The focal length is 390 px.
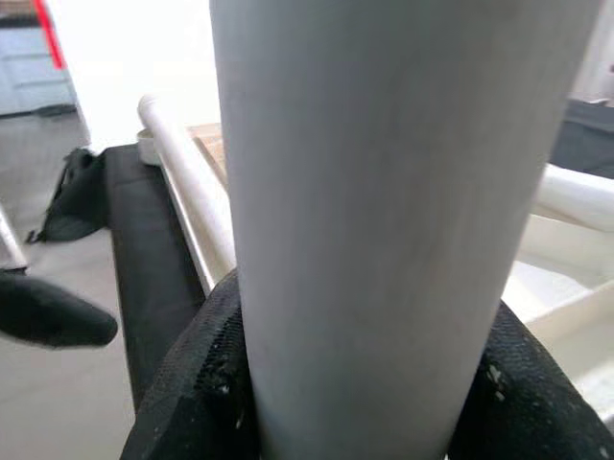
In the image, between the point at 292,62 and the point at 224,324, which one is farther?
the point at 224,324

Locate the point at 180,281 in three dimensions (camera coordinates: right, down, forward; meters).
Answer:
(-0.108, 0.046, 0.331)

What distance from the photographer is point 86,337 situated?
0.530 feet

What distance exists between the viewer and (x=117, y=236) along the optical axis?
394 millimetres

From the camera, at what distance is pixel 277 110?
0.049 meters

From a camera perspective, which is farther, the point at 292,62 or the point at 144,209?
the point at 144,209

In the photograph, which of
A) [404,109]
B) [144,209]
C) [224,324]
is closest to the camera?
[404,109]

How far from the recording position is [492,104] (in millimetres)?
44

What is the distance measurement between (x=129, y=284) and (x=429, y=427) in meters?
0.320

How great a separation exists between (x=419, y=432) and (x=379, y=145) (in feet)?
0.141

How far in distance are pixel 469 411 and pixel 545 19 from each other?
5.6 centimetres

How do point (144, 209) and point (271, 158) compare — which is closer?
point (271, 158)

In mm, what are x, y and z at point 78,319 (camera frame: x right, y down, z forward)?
(-96, 39, 161)

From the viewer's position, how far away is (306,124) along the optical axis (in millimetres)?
47

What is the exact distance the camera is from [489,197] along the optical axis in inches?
1.96

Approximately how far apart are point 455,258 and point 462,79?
0.076ft

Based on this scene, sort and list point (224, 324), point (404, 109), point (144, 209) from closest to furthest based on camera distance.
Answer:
point (404, 109)
point (224, 324)
point (144, 209)

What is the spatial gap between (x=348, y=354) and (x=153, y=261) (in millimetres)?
337

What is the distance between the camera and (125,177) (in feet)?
1.672

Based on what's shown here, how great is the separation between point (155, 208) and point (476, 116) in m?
0.437

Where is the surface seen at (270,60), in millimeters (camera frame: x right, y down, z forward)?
(-5, -20, 47)

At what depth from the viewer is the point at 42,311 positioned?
15.5 centimetres

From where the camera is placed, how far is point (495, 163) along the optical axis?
1.87 inches
